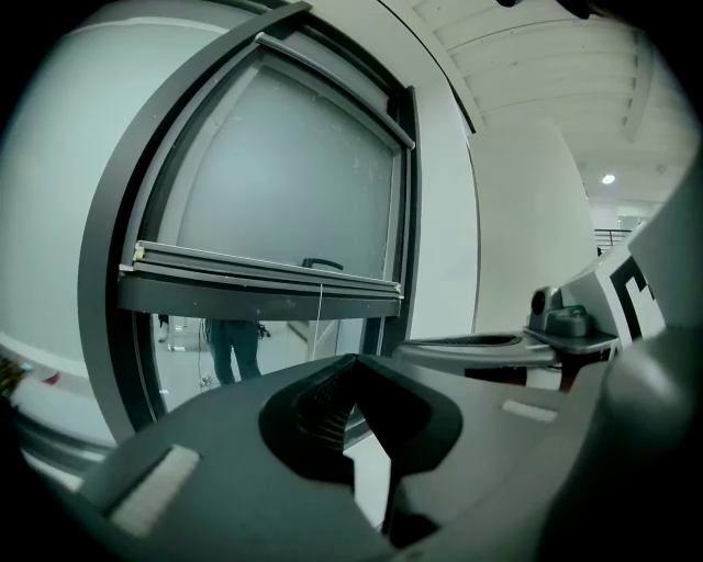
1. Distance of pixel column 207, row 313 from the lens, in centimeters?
~34.2 centimeters.
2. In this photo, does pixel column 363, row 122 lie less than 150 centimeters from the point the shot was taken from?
Yes.
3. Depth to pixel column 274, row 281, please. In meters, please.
~0.437 meters.
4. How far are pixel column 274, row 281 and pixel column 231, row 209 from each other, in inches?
~10.5 inches.
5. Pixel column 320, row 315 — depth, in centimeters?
~53.8 centimeters.
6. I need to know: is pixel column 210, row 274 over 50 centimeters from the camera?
No.
